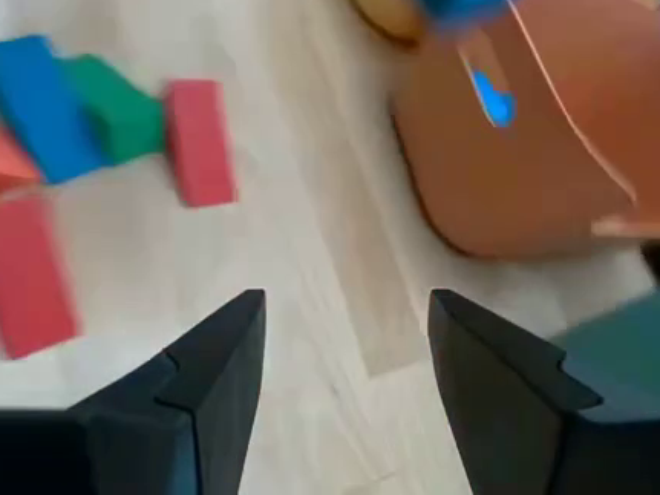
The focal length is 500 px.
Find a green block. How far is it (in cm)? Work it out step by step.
Position in the image: (124, 111)
Opposite edges: (90, 116), (141, 92)
Apparent span = sqrt((141 - 90)^2 + (116 - 92)^2) = 56 px
True span ≈ 2.7 cm
Depth = focal length * true span / apparent span = 500 * 2.7 / 56 = 24.1 cm
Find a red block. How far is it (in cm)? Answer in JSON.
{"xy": [6, 226], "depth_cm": 18.6}
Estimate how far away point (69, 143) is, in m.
0.23
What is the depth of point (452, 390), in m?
0.09
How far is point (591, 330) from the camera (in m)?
0.27
